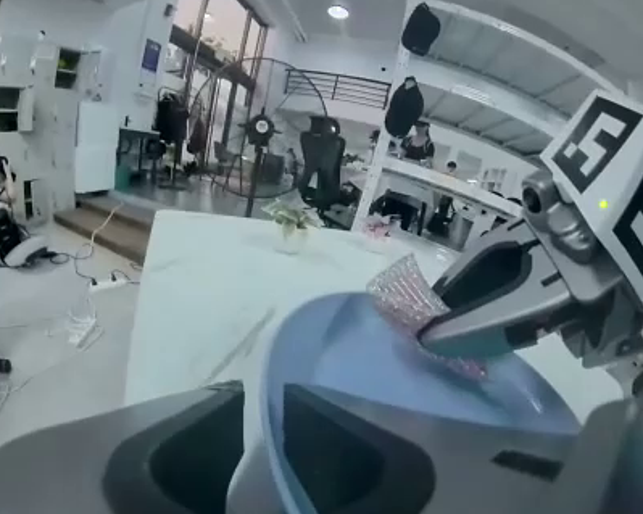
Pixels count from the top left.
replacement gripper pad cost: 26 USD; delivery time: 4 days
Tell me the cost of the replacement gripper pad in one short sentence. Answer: The replacement gripper pad costs 26 USD.
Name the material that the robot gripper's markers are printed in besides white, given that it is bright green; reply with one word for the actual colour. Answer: Black
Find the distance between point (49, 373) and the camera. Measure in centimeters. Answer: Approx. 54.3cm
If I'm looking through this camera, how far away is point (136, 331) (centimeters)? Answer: Approx. 13.3cm
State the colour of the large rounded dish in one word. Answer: Blue
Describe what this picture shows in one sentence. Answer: Robot grippers are working at a white table, one of them holding a pink textured item over a large rounded dish, with small potted plants and a big fan in the room behind.
